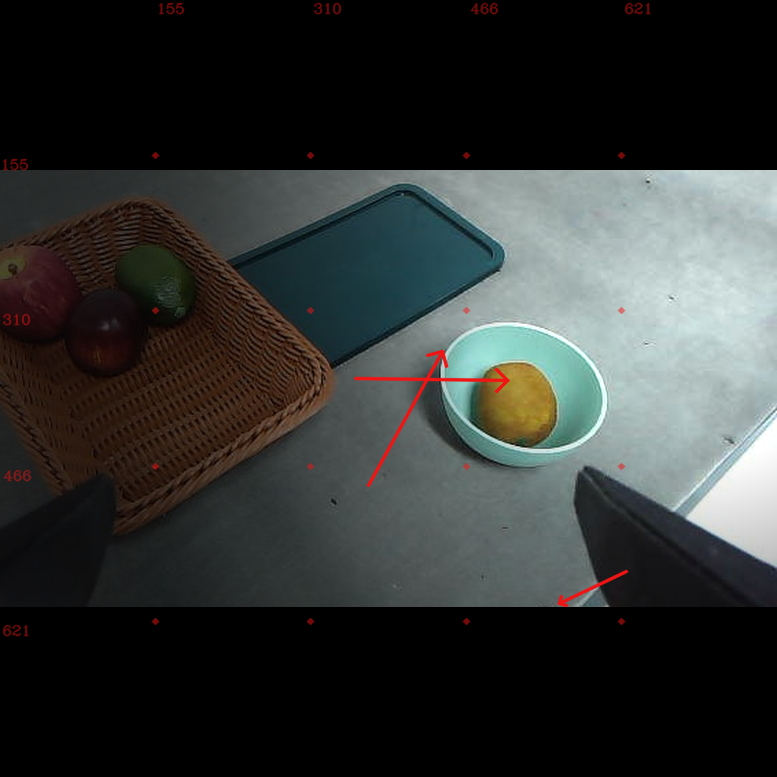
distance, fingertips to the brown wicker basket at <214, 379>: 40.0 centimetres.
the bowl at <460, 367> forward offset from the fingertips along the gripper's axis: 35.2 centimetres.
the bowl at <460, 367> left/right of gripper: Right.
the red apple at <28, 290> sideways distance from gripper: Left by 24.4 centimetres.
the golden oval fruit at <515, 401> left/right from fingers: Right by 12.2 centimetres.
